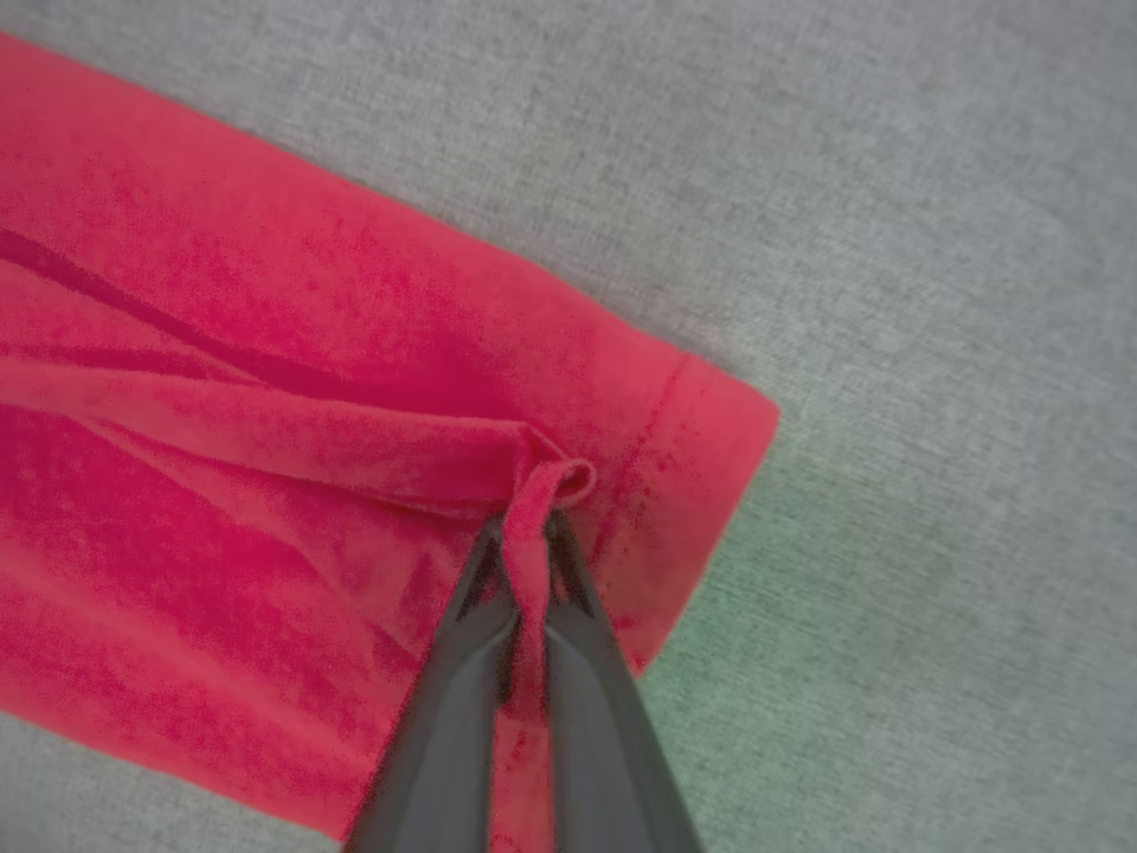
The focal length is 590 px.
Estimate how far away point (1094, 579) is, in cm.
11.5
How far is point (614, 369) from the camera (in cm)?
10.5
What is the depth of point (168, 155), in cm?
10.7
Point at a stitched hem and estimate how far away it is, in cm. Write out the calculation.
Pixel: (665, 440)
Endpoints: (616, 488), (718, 541)
Size in pixels = √((718 − 616)² + (541 − 488)²) = 115 px
Real size ≈ 2.2 cm
Distance = focal length × real size ÷ size in pixels = 590 × 2.2 ÷ 115 = 11.3 cm
